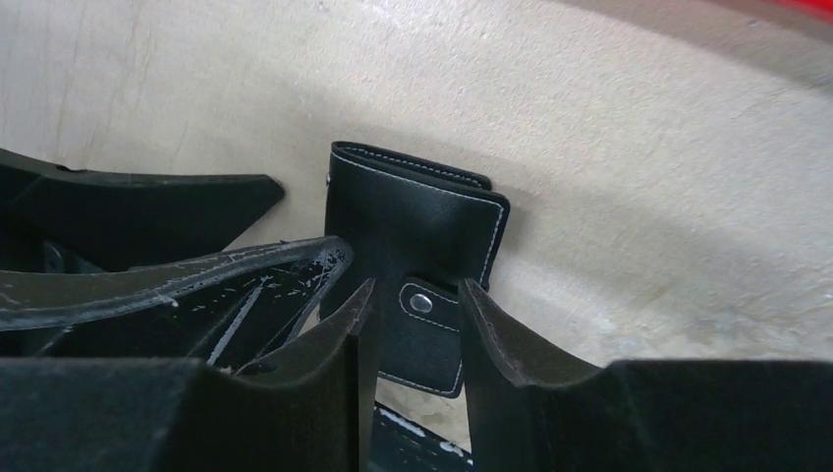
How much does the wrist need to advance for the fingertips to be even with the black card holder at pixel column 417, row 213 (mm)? Approx. 32 millimetres.
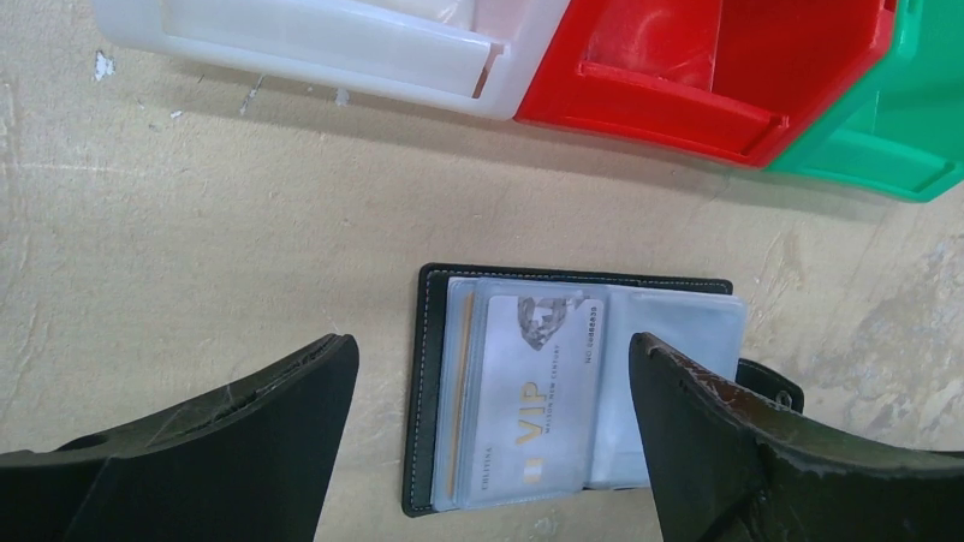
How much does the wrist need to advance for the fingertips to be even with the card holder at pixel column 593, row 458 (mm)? Approx. 9 millimetres.
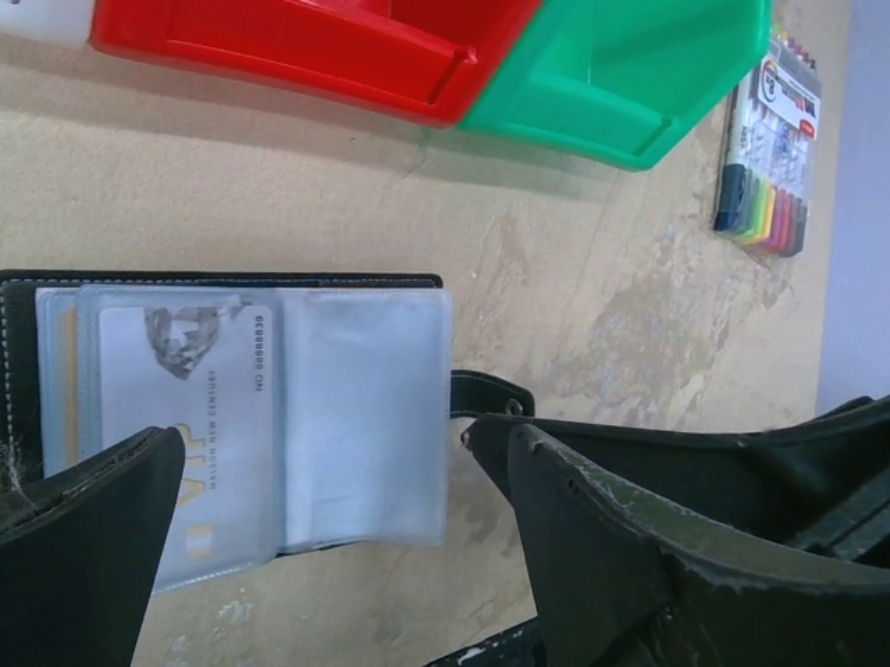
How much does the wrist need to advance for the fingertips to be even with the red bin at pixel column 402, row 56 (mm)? Approx. 106 millimetres.
